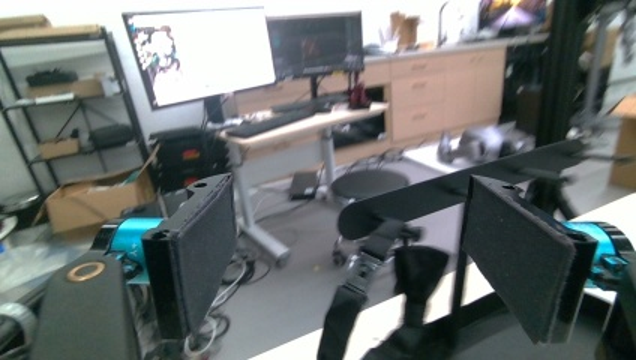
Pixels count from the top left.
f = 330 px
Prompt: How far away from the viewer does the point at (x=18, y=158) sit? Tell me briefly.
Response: About 2.33 m from the camera.

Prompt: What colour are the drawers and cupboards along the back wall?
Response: They are a light wood or beige colour.

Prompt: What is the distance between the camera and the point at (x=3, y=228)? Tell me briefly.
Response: Around 1.99 m.

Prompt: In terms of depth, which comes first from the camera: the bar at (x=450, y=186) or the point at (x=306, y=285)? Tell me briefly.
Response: Going with the bar at (x=450, y=186).

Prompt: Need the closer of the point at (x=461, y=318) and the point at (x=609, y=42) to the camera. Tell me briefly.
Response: The point at (x=461, y=318), it seems.

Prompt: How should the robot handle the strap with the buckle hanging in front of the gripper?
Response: Grip it gently by the webbing near the buckle, and make sure it isn't caught on anything before pulling.

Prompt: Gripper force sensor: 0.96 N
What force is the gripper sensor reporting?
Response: The gripper force sensor reads 0.96 N.

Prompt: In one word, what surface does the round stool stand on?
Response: Floor

